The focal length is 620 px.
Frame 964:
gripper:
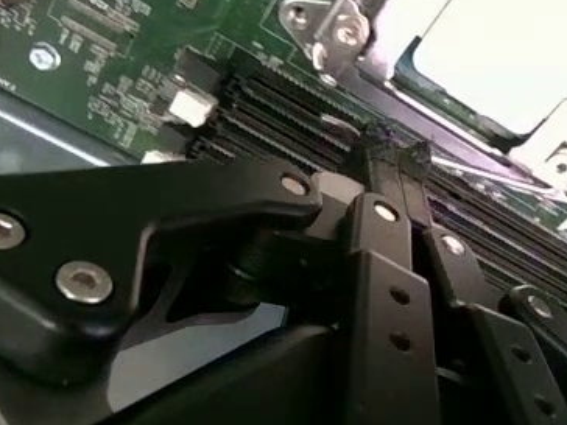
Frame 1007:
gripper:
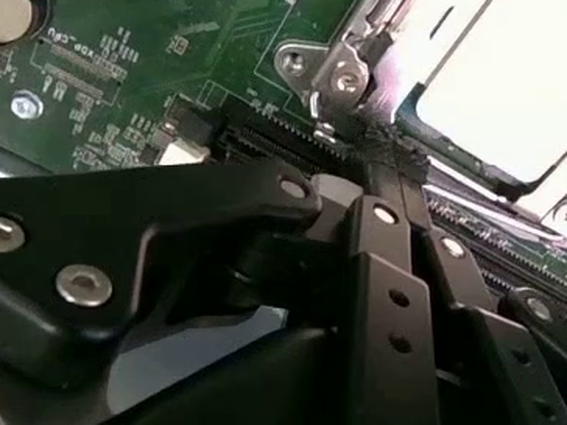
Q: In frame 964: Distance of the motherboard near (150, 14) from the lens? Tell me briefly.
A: Depth: 16.1 centimetres.
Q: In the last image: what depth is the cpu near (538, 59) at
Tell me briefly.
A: 13.4 centimetres.
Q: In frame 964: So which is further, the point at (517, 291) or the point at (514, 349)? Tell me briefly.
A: The point at (517, 291).
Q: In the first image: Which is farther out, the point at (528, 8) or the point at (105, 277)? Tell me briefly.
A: Looks like the point at (528, 8).
